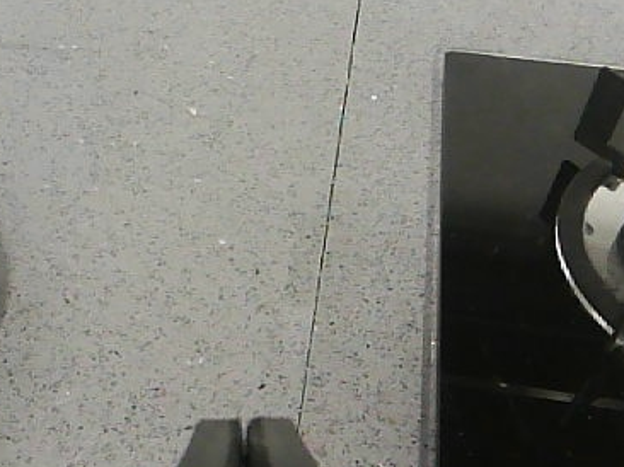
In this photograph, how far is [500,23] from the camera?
23.42 inches

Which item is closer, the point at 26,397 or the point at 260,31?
the point at 26,397

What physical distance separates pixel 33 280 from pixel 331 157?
0.18m

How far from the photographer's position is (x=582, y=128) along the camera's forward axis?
485 millimetres

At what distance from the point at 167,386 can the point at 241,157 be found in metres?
0.16

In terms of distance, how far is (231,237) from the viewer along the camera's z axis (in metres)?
0.43

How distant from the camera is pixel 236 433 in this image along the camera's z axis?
4.43 inches

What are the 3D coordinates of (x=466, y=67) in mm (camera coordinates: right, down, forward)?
(97, -105, 551)

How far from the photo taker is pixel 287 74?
1.761ft

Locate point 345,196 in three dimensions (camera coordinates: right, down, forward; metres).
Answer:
(0.018, -0.020, 0.458)

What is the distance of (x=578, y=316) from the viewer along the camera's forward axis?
1.367 feet

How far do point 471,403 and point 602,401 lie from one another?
5.9 centimetres

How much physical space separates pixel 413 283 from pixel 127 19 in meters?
0.29

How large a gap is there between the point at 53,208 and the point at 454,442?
0.23 m

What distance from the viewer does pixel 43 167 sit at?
46.2cm

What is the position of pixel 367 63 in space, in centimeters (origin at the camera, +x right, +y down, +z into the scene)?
(3.5, -10.8, 54.9)

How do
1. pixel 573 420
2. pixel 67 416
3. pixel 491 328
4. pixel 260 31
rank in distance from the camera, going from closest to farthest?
1. pixel 67 416
2. pixel 573 420
3. pixel 491 328
4. pixel 260 31

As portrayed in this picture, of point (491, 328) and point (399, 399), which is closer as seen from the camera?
point (399, 399)

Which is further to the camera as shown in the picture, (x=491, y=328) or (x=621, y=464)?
(x=491, y=328)

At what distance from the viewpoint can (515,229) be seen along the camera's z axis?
451 mm

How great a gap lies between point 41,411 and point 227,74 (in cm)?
26.1

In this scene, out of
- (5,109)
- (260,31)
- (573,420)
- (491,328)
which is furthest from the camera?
(260,31)

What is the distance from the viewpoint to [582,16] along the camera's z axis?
23.88 inches
